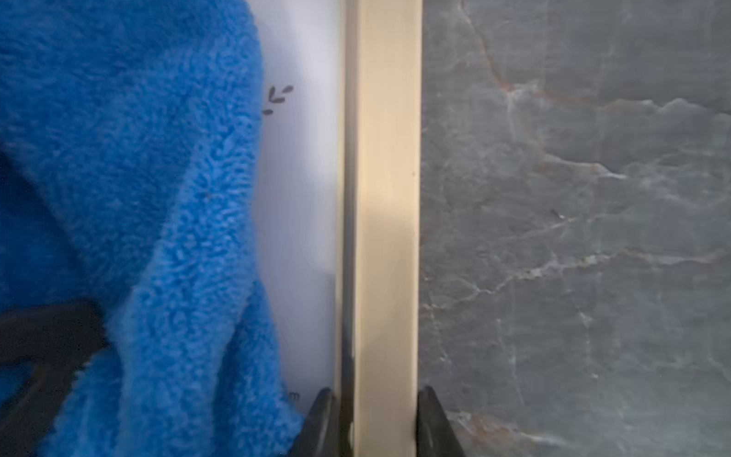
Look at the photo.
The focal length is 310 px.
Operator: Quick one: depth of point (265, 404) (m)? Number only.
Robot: 0.084
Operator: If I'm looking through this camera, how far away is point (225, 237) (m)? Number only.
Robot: 0.082
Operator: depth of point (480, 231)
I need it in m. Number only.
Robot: 0.101
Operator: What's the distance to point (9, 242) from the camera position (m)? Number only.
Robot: 0.093
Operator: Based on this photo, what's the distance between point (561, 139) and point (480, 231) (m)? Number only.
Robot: 0.037
